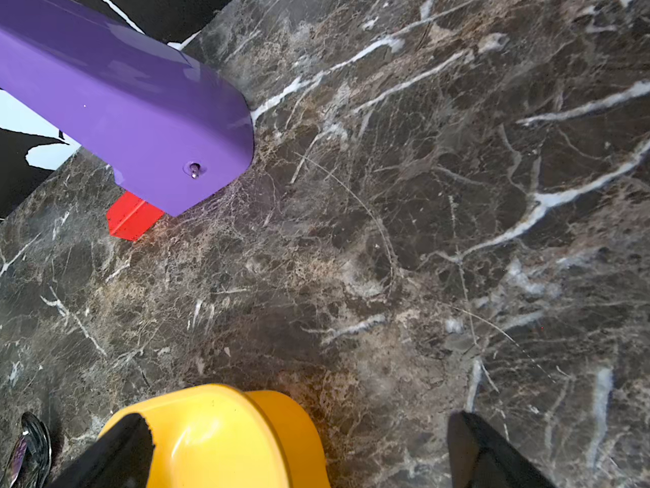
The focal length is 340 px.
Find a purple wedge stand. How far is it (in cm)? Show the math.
Position in the image: (126, 94)
Edges: (50, 122), (110, 19)
Size in pixels = √((110 − 50)² + (122 − 19)²) = 119 px
Real size ≈ 7.8 cm
Depth = focal length × real size / size in pixels = 340 × 7.8 / 119 = 22.3 cm
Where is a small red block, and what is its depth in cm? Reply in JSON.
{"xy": [133, 215], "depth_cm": 33.4}
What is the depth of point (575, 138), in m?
0.187
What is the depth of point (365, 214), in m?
0.239
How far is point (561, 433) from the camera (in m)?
0.164
